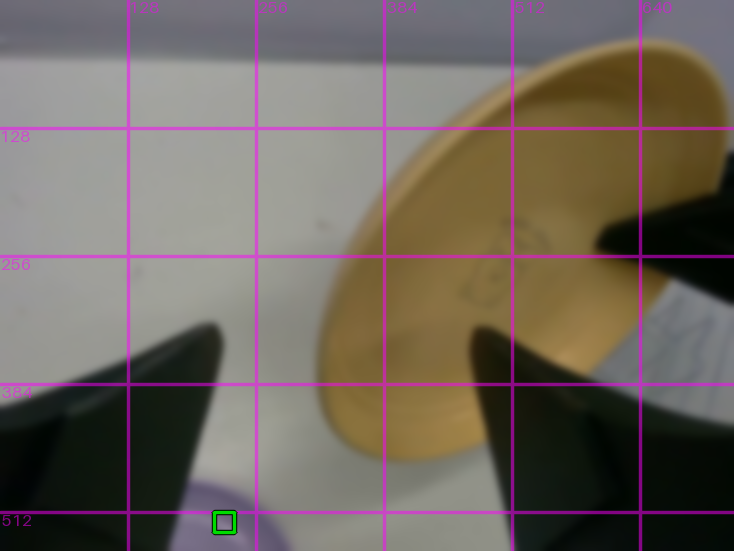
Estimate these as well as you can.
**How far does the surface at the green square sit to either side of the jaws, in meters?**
0.10 m to the left

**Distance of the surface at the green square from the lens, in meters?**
roughly 0.34 m

